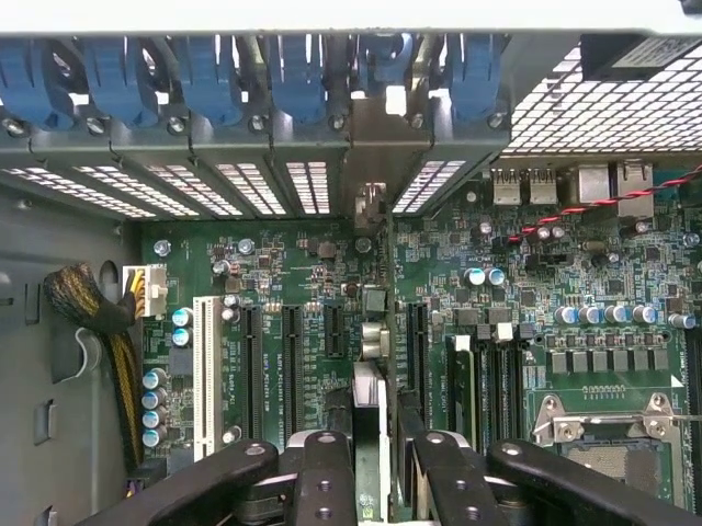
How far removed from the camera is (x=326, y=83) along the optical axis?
0.352 feet

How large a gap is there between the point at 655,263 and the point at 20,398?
0.283 m

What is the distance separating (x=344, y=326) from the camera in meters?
0.215

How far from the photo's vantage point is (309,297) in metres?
0.216

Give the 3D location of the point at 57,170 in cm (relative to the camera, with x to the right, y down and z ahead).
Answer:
(-8.4, -2.8, 12.2)

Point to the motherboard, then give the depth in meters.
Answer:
(614, 284), 0.220 meters

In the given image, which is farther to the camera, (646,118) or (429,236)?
(429,236)

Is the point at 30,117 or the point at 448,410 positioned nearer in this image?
the point at 30,117

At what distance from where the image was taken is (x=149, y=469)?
198mm

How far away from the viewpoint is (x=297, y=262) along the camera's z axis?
0.217m

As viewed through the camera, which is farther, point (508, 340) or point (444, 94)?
point (508, 340)

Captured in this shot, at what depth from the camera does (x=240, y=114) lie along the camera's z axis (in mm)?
105

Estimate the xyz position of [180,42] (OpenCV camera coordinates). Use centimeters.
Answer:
(-3.6, -4.8, 9.1)

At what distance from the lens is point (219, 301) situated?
0.209m

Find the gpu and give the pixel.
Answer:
(371, 339)

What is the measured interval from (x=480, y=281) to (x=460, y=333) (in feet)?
0.094

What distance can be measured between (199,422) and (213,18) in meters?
0.178

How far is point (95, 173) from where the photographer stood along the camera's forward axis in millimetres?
128

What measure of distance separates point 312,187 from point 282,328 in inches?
3.34

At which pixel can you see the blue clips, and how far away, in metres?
[307,83], 0.098 metres
